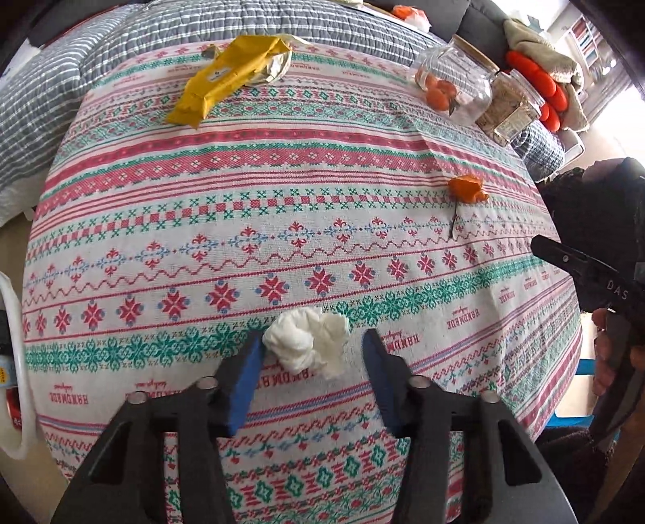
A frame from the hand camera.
**Question:** Looking at this photo, what's the depth of the surface at (342,323) in cm? Return JSON.
**Answer:** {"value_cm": 11.9}

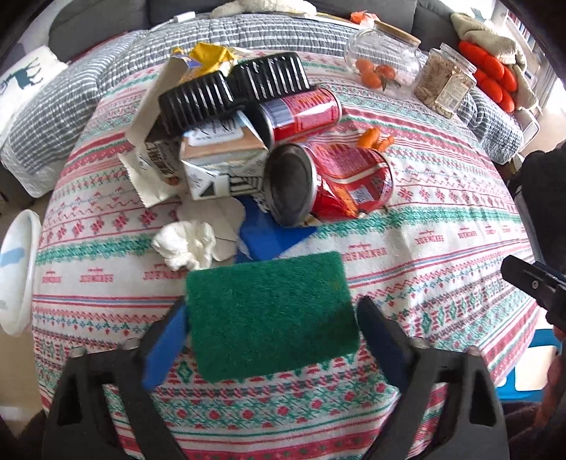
**Question:** Looking at this photo, what's the depth of the surface at (273,234) in cm? Return JSON.
**Answer:** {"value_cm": 13.9}

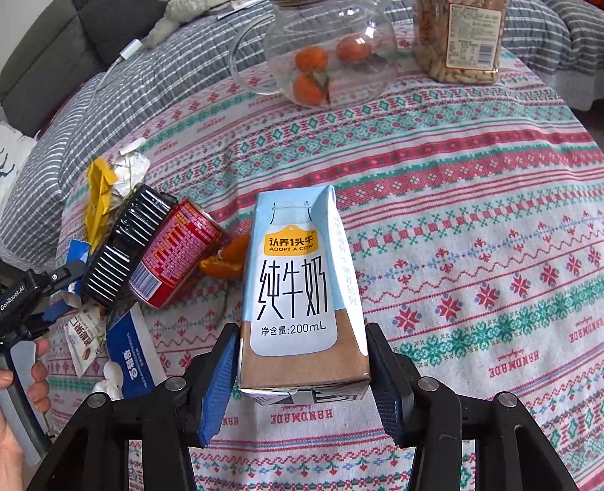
**Question:** Looking at this photo, what's the depth of the surface at (230,210) in cm? Return JSON.
**Answer:** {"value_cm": 21.6}

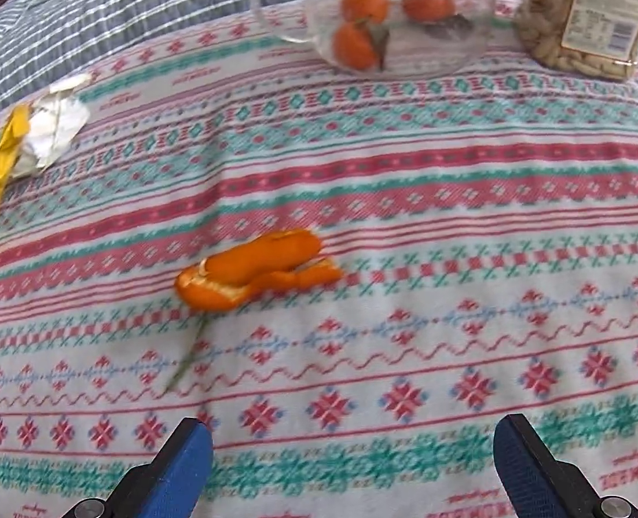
**Question:** Looking at this photo, what's the depth of the surface at (479,22) in cm? Return JSON.
**Answer:** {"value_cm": 21.1}

